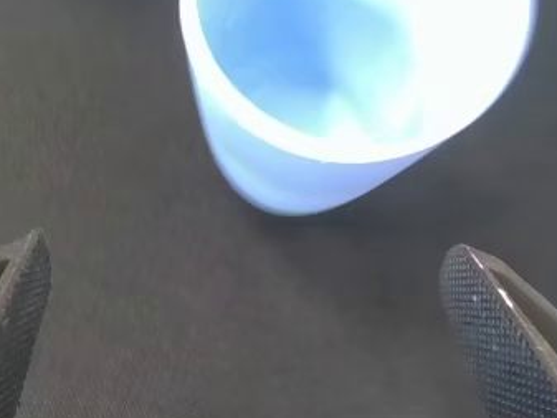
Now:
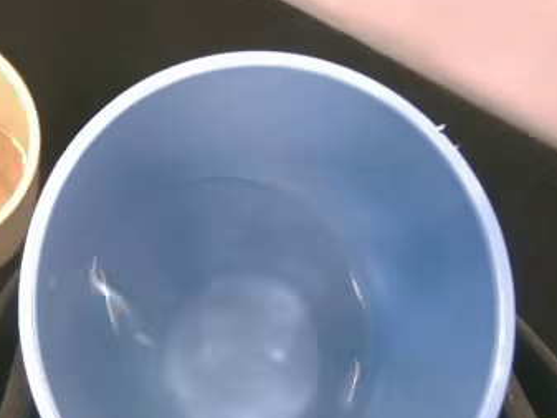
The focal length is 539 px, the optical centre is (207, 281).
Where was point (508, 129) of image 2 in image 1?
out of view
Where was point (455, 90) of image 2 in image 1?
out of view
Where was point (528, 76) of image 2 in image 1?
out of view
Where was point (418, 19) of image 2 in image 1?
out of view
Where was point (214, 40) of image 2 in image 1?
out of view
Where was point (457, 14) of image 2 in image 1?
out of view
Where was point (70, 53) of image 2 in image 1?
out of view
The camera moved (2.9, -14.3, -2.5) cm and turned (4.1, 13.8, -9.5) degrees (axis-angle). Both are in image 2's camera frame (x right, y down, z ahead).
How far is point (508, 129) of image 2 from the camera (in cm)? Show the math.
Same point in image 1: out of view, so can't triangulate
Estimated depth ≈ 35.5 cm
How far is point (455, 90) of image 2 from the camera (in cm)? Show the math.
Same point in image 1: out of view, so can't triangulate
Estimated depth ≈ 35.0 cm
